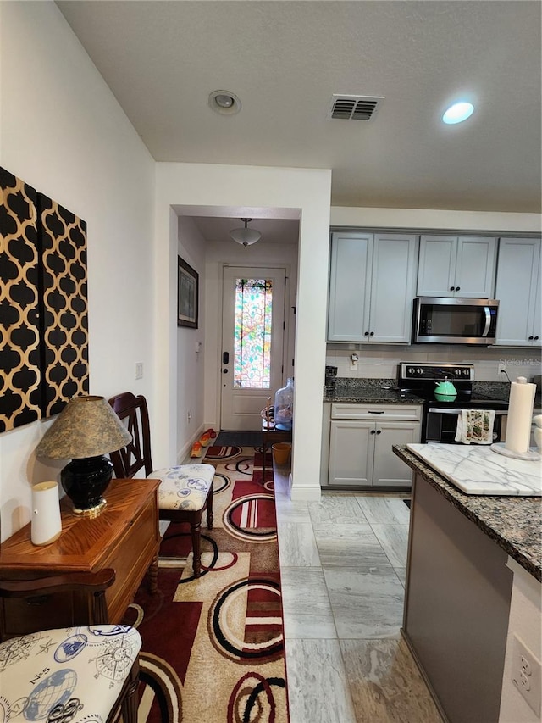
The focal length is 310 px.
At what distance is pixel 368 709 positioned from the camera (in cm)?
117

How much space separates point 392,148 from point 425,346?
75.3 inches

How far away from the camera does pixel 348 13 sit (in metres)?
1.23

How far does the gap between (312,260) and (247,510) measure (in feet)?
6.71

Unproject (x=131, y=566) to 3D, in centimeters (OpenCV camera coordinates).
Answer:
(-56, 82, 125)

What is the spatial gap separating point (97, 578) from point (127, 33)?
6.93ft

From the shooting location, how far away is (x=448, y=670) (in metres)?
1.10

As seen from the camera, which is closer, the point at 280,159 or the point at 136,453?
the point at 136,453

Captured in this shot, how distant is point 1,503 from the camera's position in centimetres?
101

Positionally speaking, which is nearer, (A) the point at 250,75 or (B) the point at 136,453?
(A) the point at 250,75

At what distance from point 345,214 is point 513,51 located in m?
1.65

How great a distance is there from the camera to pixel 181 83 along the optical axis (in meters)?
1.59

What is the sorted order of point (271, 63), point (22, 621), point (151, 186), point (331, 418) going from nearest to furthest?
point (22, 621), point (271, 63), point (151, 186), point (331, 418)

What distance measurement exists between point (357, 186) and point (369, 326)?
1.22 metres

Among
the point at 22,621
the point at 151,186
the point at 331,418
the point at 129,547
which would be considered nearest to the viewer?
the point at 22,621

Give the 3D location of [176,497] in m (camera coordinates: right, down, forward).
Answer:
(-0.53, 0.77, 1.76)

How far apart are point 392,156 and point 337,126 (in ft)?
1.76

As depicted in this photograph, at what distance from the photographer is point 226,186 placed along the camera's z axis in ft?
7.75

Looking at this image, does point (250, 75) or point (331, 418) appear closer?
point (250, 75)

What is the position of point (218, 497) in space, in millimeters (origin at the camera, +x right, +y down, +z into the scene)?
(-449, 1157, 2637)

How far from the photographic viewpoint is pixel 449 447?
1.35 meters

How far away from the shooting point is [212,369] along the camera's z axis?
4.41m

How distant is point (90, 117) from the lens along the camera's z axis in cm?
148
